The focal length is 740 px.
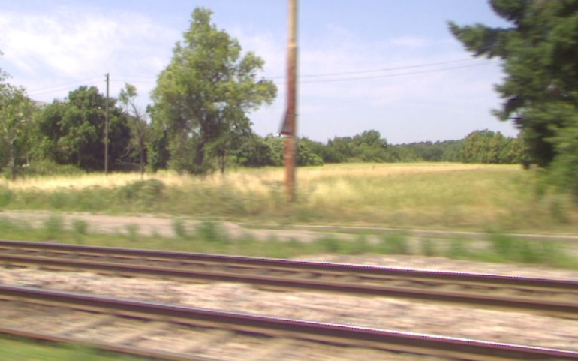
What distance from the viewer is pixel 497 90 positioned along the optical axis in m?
22.3

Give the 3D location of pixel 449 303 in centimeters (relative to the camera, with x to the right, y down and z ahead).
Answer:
(164, 123, 794)

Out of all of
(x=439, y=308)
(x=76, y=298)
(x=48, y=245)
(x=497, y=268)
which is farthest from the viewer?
(x=48, y=245)

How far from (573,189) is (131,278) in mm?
12058

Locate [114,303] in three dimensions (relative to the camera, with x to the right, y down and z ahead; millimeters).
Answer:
(-1799, 1214, 7419)

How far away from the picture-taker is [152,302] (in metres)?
7.40

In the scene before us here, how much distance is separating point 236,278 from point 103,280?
5.30 ft

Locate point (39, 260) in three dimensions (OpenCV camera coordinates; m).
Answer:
(-3.67, 1.13, 10.50)

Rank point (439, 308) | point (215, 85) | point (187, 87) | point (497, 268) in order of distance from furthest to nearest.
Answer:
1. point (215, 85)
2. point (187, 87)
3. point (497, 268)
4. point (439, 308)

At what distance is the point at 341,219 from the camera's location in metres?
19.0

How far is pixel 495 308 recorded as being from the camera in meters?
7.75

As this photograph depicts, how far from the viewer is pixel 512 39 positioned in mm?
24221

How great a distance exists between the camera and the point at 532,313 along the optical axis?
7.57 metres

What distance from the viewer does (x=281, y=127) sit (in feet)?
66.7

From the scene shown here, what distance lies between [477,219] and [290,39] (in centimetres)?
715

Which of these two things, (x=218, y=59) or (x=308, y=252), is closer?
(x=308, y=252)

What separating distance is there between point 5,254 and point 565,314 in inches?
304

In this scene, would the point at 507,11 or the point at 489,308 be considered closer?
the point at 489,308

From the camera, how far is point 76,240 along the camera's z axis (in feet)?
43.4

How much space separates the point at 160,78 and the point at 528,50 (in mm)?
27092

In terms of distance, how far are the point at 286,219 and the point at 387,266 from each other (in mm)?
8525

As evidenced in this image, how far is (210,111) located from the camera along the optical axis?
42695mm

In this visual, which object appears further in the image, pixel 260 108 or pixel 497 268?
pixel 260 108
